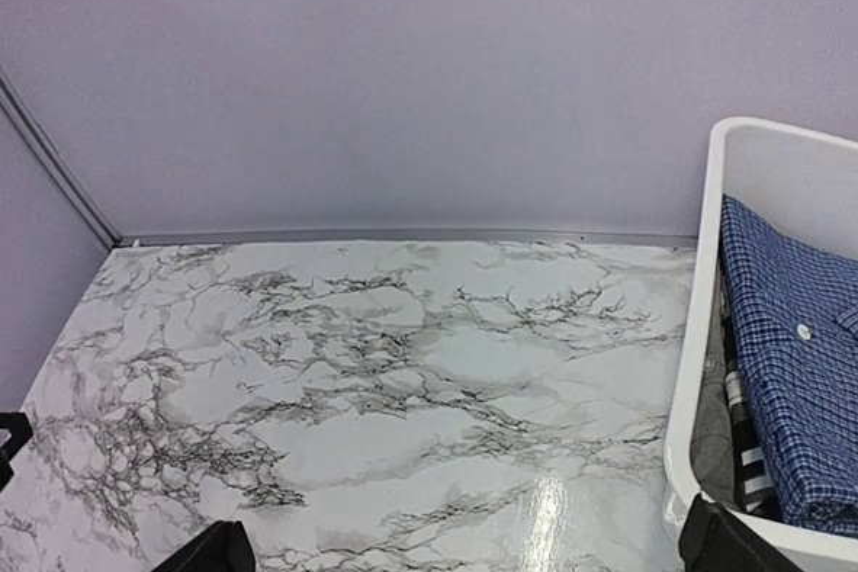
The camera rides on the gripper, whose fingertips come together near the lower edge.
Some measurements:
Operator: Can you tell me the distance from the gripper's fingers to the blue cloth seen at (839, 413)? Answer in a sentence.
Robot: From the fingertips, the distance to the blue cloth seen at (839, 413) comes to 29.0 cm.
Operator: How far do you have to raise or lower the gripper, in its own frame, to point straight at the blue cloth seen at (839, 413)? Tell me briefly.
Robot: The gripper should go 8.4 cm down.
